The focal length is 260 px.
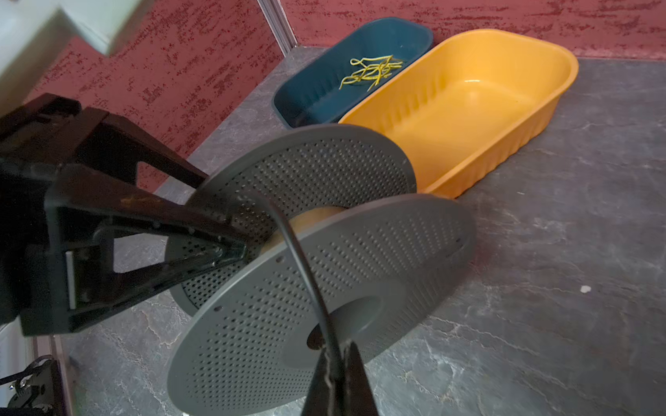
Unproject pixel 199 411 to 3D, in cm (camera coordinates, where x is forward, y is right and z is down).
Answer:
(14.0, -7.1, 10.1)

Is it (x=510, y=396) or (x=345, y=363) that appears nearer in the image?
(x=345, y=363)

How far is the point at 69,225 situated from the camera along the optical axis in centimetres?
9.3

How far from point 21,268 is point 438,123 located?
0.394m

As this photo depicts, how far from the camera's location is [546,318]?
0.712ft

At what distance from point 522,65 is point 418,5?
8.87 inches

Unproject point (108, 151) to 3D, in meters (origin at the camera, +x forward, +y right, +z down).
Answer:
(0.142, -0.119, -0.028)

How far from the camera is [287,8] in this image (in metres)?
0.645

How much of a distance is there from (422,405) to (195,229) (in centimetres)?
21.9

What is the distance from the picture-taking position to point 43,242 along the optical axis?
100 mm

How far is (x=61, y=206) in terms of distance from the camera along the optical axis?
0.089 metres

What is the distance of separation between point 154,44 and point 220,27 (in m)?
0.148

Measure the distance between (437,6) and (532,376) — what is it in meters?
0.484

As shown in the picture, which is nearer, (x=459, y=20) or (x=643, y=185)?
(x=643, y=185)

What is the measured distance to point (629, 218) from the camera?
0.232m

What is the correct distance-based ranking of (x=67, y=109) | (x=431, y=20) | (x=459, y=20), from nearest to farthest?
(x=67, y=109), (x=459, y=20), (x=431, y=20)

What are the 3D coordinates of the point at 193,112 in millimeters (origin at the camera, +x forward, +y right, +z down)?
(624, -326, -209)

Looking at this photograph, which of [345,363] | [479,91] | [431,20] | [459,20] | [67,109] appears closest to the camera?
[345,363]

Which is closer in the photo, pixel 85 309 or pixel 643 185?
pixel 85 309

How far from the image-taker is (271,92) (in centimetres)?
59.9

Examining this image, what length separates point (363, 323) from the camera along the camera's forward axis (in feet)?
0.609

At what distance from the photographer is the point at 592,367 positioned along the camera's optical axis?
19.3 centimetres

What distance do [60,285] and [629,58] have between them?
1.783 feet
